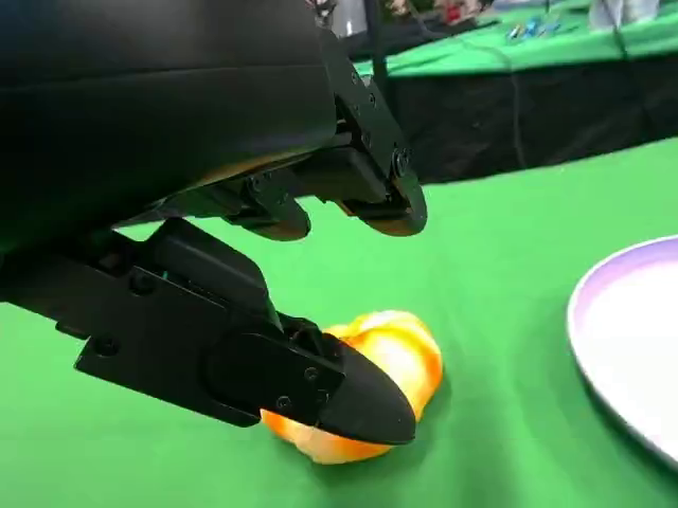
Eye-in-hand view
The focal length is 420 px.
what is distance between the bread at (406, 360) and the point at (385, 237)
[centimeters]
21.8 cm
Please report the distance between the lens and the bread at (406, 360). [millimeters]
About 215 mm.
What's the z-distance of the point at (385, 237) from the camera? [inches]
It's about 16.5 in away.
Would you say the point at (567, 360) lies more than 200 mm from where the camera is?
yes
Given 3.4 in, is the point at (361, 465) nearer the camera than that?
no
